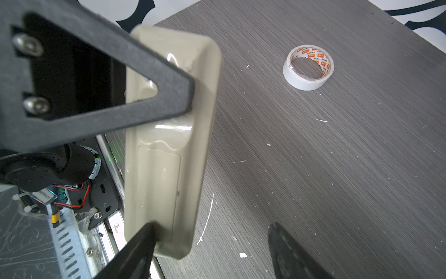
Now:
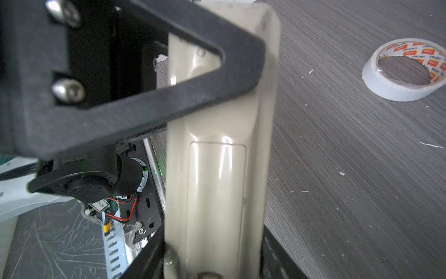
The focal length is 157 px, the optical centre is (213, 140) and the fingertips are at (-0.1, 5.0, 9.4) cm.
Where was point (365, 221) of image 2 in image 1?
[282, 177]
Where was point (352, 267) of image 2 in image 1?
[274, 210]
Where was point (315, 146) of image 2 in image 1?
[251, 125]
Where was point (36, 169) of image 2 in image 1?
out of view
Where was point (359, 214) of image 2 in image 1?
[279, 172]
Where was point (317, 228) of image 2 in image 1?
[252, 187]
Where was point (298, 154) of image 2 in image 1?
[238, 132]
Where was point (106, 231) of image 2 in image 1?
[54, 222]
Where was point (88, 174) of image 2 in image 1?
[31, 156]
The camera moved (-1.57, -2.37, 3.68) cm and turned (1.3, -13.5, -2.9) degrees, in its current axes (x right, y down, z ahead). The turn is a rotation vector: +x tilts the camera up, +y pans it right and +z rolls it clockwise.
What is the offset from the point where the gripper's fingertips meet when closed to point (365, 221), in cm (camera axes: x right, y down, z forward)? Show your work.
In image 1: (282, 177)
Lens distortion: small
Without the rotation = (282, 177) rotated by (-1.3, 13.5, 2.9) degrees = (330, 192)
Parallax in x = 330 - 365 = -35 px
Pixels from centre = 330 - 213 = 117 px
Depth = (focal length × move right - pixels from centre × move ahead) / parallax = (157 × (-1.57) - 117 × 3.68) / (-35) = (-246.49 - 430.56) / (-35) = -677.05 / (-35) = 19.3 cm
Right of the camera ≈ 18.8 cm
Down from the camera ≈ 9.3 cm
Offset = (right, down, depth) - fingertips = (18.8, 9.3, 19.3) - (-0.1, 5.0, 9.4) = (18.9, 4.3, 9.9) cm
Between the fingers? no
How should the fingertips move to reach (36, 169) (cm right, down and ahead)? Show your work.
In image 1: out of view, so can't triangulate
Depth ≈ 18.4 cm
Right of the camera ≈ -20.8 cm
Down from the camera ≈ 3.1 cm
Offset = (right, down, depth) - fingertips = (-20.8, 3.1, 18.4) - (-0.1, 5.0, 9.4) = (-20.7, -1.9, 9.0) cm
Between the fingers? no
